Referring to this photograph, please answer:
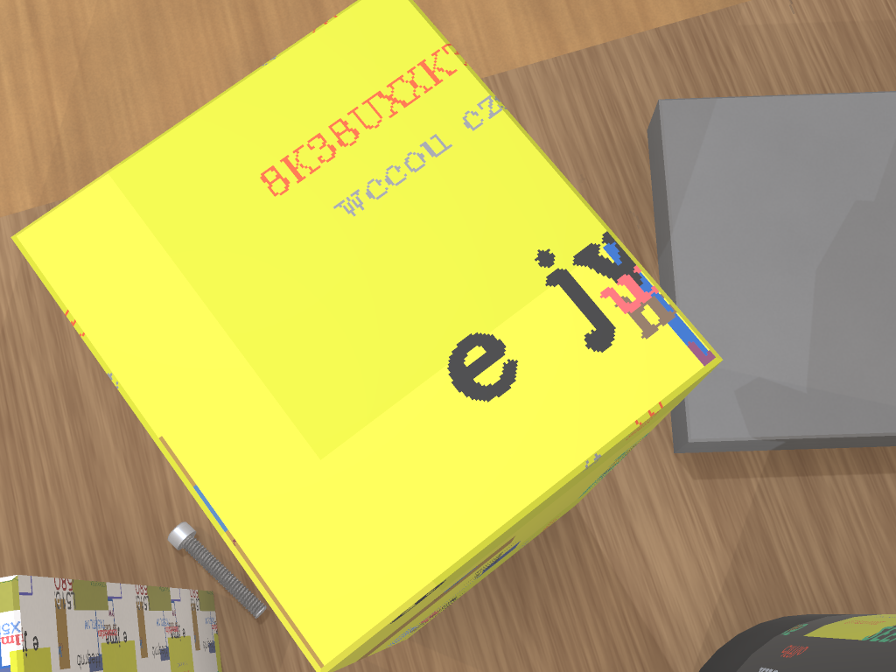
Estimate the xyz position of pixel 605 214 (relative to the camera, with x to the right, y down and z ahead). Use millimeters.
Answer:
(53, -41, 358)

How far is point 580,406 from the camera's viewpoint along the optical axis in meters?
0.140

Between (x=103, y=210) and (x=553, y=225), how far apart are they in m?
0.062

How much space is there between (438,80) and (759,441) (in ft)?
0.662

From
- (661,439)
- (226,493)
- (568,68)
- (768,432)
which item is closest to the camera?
(226,493)

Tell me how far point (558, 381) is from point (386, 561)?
3.2cm

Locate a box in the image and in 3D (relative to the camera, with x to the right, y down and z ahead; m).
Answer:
(367, 325), at (-0.011, -0.001, 0.143)

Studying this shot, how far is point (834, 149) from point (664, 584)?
146mm

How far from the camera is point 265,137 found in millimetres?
150

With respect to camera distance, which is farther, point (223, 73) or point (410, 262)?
point (223, 73)

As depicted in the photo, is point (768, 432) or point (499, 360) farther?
point (768, 432)

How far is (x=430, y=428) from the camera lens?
139 millimetres

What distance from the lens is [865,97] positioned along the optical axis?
34.1 centimetres

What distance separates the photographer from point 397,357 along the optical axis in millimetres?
142

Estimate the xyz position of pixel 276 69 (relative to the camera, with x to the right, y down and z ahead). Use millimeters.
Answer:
(-24, -38, 153)

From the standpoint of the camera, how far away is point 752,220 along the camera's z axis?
33.1 centimetres

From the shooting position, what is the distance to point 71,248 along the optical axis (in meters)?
0.146

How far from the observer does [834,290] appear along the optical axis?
0.325 m
